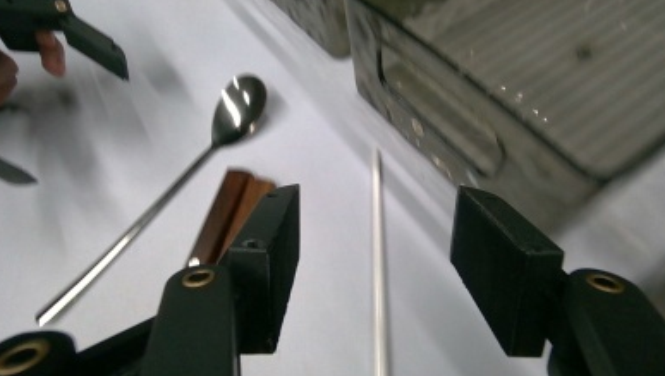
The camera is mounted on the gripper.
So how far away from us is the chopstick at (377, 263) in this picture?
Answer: 189 millimetres
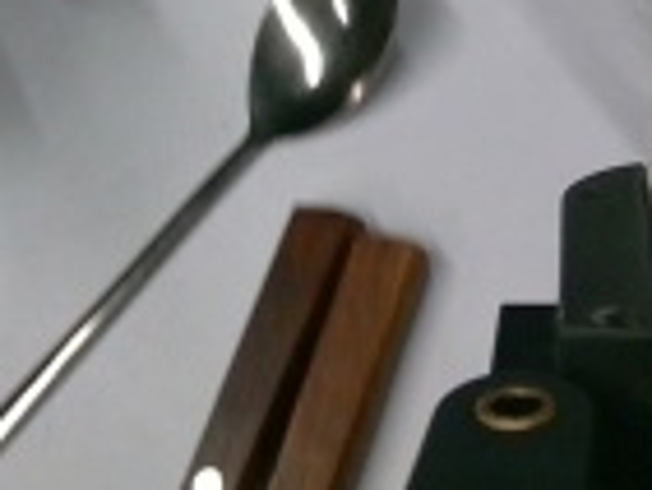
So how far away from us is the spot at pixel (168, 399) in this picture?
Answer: 227 millimetres
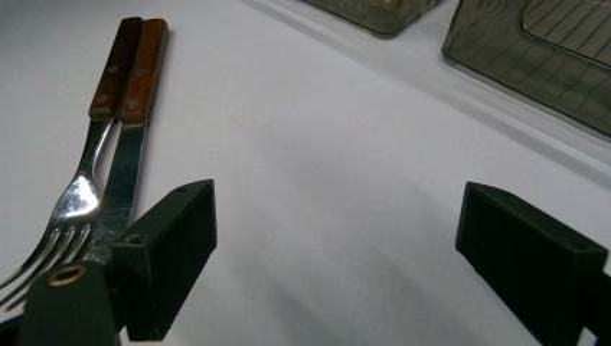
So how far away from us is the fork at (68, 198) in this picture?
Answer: 145 millimetres
